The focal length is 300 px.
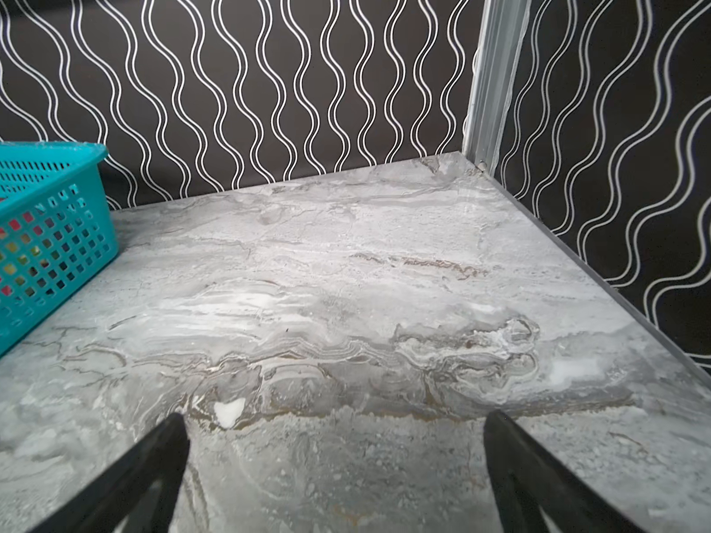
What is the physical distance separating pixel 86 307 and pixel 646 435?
45.4 centimetres

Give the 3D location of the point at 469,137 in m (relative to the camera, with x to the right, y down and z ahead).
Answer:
(0.177, -0.189, 0.476)

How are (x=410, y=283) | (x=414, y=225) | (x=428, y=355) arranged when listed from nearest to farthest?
(x=428, y=355) → (x=410, y=283) → (x=414, y=225)

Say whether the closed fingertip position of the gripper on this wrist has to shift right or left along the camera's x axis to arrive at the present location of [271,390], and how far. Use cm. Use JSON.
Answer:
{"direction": "left", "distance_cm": 5.7}

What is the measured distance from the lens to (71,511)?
5.8 centimetres

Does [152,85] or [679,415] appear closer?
[679,415]

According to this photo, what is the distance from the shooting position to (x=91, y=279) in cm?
31.4

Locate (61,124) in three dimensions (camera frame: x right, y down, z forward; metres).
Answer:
(-0.402, -0.181, 0.382)

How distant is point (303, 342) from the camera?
0.796 ft

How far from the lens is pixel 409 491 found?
0.17 m

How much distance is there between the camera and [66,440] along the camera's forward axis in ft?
0.64

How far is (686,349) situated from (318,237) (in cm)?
31.8

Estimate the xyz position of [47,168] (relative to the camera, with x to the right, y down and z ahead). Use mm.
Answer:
(-348, -104, 316)

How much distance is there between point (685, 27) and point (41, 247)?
1.743ft

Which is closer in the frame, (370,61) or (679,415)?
(679,415)

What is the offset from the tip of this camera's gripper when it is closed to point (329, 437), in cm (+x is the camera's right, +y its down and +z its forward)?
(-1.2, 5.3, 9.6)

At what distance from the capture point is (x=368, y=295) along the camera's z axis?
0.909 ft

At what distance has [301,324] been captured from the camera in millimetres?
256

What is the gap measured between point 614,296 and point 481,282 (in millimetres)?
117

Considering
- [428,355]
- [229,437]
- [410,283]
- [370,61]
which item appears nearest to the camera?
[229,437]

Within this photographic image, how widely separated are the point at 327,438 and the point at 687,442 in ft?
0.69

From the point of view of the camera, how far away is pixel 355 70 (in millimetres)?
412

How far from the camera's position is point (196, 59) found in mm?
374

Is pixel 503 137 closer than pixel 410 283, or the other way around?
pixel 410 283

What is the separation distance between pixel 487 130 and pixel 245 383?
17.72 inches

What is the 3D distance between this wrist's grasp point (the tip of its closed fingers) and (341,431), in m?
0.11

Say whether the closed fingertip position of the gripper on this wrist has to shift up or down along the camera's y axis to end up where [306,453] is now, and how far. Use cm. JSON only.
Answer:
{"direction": "down", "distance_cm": 5.9}
